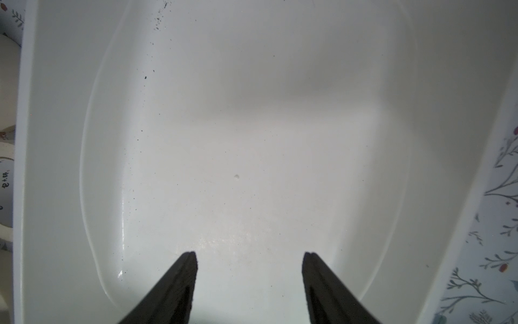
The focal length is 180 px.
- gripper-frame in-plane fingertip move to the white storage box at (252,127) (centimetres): left by 0.2 and up by 2.4
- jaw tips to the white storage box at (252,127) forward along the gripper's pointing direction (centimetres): 14.5
